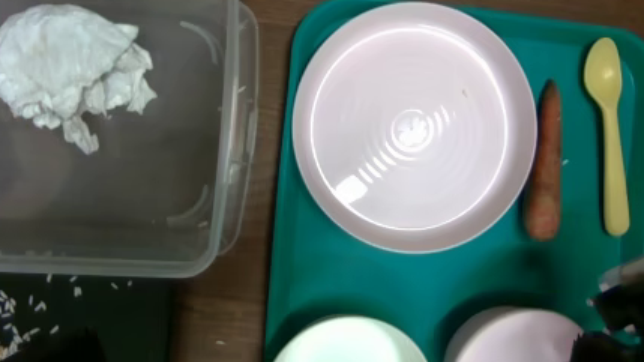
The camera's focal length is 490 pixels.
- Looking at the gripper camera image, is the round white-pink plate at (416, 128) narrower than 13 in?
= yes
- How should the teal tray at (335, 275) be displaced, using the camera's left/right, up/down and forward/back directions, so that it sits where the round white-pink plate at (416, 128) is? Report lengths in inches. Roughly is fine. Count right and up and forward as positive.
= [2, 4, 0]
